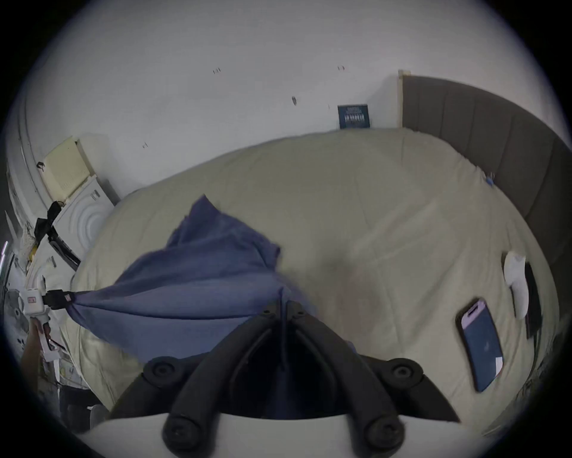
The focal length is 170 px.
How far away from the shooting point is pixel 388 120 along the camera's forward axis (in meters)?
0.741

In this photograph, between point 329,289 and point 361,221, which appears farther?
point 361,221

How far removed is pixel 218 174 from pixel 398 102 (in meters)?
1.016

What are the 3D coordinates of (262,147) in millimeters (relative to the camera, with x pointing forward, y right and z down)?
(742, -110, -388)

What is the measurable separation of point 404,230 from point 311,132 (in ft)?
2.578

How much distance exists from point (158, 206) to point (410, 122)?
1.234m

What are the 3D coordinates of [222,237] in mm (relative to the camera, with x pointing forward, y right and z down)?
(289, -113, 14)

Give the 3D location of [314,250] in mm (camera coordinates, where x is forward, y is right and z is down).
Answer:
(272, 46, 35)

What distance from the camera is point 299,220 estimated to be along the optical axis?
32.7 centimetres

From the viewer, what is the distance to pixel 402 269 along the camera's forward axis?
0.208m

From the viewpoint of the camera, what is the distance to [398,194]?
0.310 m

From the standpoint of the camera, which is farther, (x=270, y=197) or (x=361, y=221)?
(x=270, y=197)

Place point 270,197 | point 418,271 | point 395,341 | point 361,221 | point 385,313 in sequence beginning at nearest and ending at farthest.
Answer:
1. point 395,341
2. point 385,313
3. point 418,271
4. point 361,221
5. point 270,197

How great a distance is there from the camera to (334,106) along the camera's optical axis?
2.365 ft

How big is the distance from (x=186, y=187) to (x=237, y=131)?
432 mm

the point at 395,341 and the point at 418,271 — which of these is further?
the point at 418,271

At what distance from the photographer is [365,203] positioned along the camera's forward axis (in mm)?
319

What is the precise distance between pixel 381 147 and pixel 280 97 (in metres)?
0.566

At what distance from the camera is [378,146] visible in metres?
0.502

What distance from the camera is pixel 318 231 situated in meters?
0.297

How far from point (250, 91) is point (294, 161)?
0.531 m

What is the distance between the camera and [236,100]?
0.686m

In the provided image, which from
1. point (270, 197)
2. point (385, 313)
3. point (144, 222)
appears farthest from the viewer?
point (144, 222)
